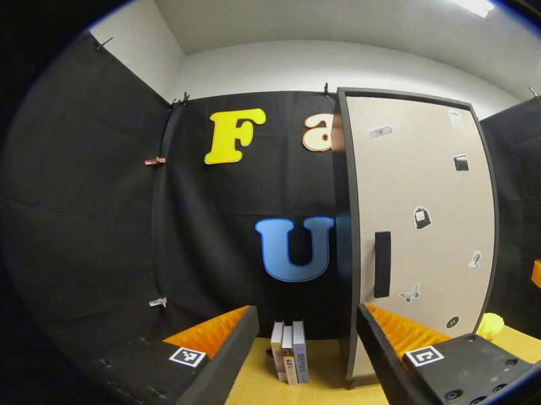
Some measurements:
The distance from the camera to the surface at (x=206, y=102) minus the distance to the surface at (x=471, y=132) comes out to seventy-two centimetres.
The distance from the camera to the surface at (x=263, y=184) minus the distance to the surface at (x=453, y=307) comes out to sixty-one centimetres.
The distance from the camera to the surface at (x=244, y=136) minus the distance to the surface at (x=405, y=200) comes out to sixty centimetres.
Measured in 3D, the distance from the surface at (x=263, y=184) to the surface at (x=312, y=75) is eighty-one centimetres.
Seen from the camera, the surface at (x=312, y=75) lies at a depth of one hundred one centimetres.
